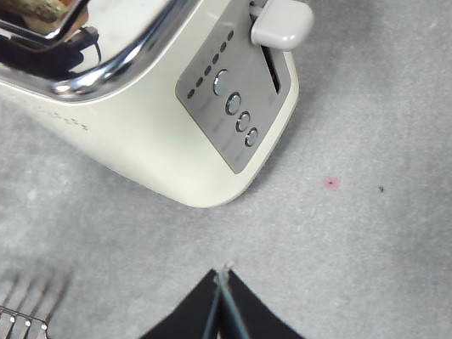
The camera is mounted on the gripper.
the pale lever at (282,21) side relative to gripper (left/right) = Right
the pale lever at (282,21) distance along gripper axis = 10.2 centimeters
Wrist-cam up/down from the gripper's centerline toward the pale lever at (282,21) = Up
